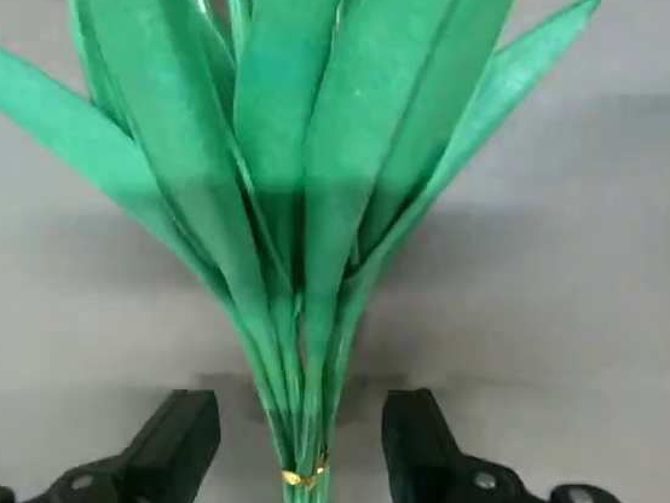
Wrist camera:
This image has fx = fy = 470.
1. How far is point (x=324, y=328) located from point (x=93, y=269)?
[A] 18.5 centimeters
[B] 9.5 centimeters
B
2. From the camera's point of view, is point (x=236, y=138) or point (x=531, y=445) farther away?
[A] point (x=531, y=445)
[B] point (x=236, y=138)
A
3. In this picture, how far from the camera is point (x=139, y=357)?
[A] 38.1 centimeters
[B] 8.0 centimeters
[C] 3.7 centimeters
[D] 17.5 centimeters
D
4. what depth is point (x=221, y=348) at
[A] 32.8 centimeters
[B] 17.4 centimeters
B
5. Which lies at a shorter distance from the camera: point (x=324, y=328) or point (x=93, y=269)?
[A] point (x=324, y=328)
[B] point (x=93, y=269)
A
6. How far is point (x=236, y=138) away from point (x=139, y=357)?
[A] 10.6 centimeters
[B] 19.8 centimeters
A
7. Where along the depth axis is point (x=259, y=143), counting from the camera?
[A] 17.7 centimeters
[B] 10.8 centimeters
B
